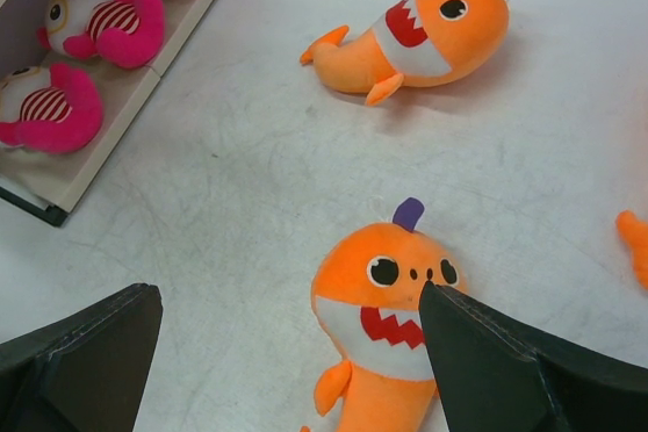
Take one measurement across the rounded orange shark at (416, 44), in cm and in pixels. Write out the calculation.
Physical size ~ 18.9 cm
Opposite edges: (331, 87), (504, 0)
Size in the image = sqrt((504 - 331)**2 + (87 - 0)**2) = 194 px
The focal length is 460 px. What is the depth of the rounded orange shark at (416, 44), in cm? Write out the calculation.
Distance from the camera = focal length * physical size / size in the image = 460 * 18.9 / 194 = 44.8 cm
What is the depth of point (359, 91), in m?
0.503
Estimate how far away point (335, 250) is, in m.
0.367
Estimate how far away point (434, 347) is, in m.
0.136
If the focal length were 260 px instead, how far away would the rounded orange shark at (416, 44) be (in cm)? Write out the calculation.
Distance from the camera = focal length * physical size / size in the image = 260 * 18.9 / 194 = 25.3 cm
